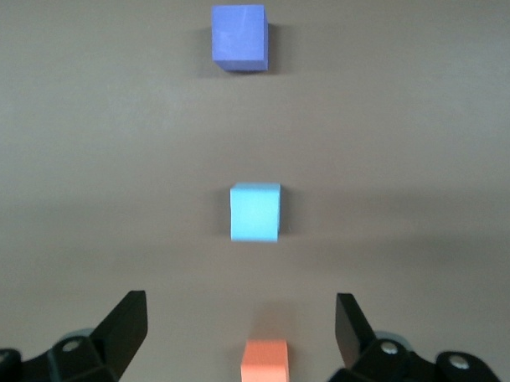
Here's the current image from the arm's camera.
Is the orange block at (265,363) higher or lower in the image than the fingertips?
In the image, the orange block at (265,363) appears lower than the fingertips.
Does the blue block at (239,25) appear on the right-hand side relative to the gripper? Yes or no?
no
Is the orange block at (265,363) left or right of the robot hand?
Right, judging by the image.
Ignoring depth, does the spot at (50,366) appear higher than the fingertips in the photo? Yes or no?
No.
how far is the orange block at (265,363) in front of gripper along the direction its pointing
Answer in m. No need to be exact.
About 0.26 m along the axis.
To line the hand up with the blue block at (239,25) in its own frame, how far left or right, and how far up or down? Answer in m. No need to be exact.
To center the blue block at (239,25) on the tool axis, the gripper moves 0.02 m to the left and 0.21 m up.
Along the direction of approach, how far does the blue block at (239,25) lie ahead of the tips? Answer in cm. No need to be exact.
It's 23 cm.
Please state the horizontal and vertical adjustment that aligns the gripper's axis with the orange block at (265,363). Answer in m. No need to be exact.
The gripper should go 0.01 m to the right and 0.22 m down.
